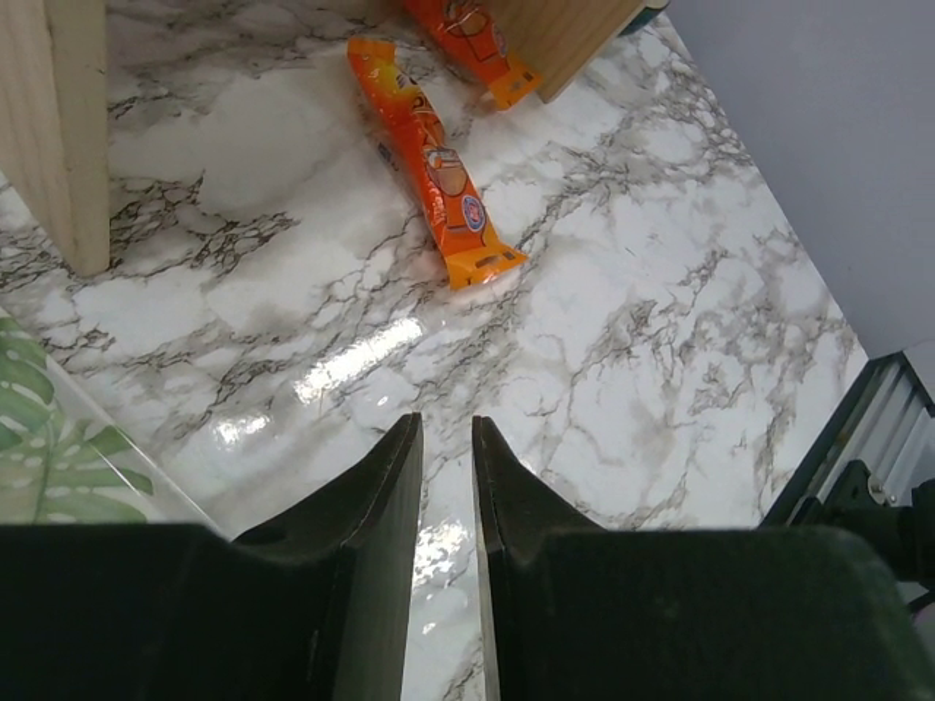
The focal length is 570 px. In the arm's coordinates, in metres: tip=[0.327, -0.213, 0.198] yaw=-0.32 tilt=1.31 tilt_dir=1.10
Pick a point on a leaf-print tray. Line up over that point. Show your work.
Leaf-print tray: pixel (73, 468)
Going straight down, the gripper lands at: (284, 509)
Gap right in the picture ≈ -0.095 m
Gap up in the picture ≈ 0.011 m
Picture right, in the arm's axes = (cos(yaw), sin(yaw)) = (cos(-0.32), sin(-0.32)) = (0.949, -0.315)
Picture up, in the arm's axes = (-sin(yaw), cos(yaw)) = (0.315, 0.949)
Move = gap right × picture right + gap up × picture up = -0.095 × (0.949, -0.315) + 0.011 × (0.315, 0.949) = (-0.087, 0.040) m
Goal = tip + move = (0.327, -0.213) + (-0.087, 0.040) = (0.240, -0.173) m
Distance to move = √((-0.087)² + 0.040²) = 0.096 m
Lined up before the move (within 0.02 m)? 0.096 ≥ 0.02, so no
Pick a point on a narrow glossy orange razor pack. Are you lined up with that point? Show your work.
Narrow glossy orange razor pack: pixel (472, 249)
Going straight down, the gripper lands at: (284, 509)
Gap right in the picture ≈ 0.095 m
Gap up in the picture ≈ 0.173 m
Picture right, in the arm's axes = (cos(yaw), sin(yaw)) = (cos(-0.32), sin(-0.32)) = (0.949, -0.315)
Picture up, in the arm's axes = (-sin(yaw), cos(yaw)) = (0.315, 0.949)
Move = gap right × picture right + gap up × picture up = 0.095 × (0.949, -0.315) + 0.173 × (0.315, 0.949) = (0.145, 0.134) m
Goal = tip + move = (0.327, -0.213) + (0.145, 0.134) = (0.472, -0.079) m
Distance to move = √(0.145² + 0.134²) = 0.197 m
Lined up (within 0.02 m)? 0.197 ≥ 0.02, so no
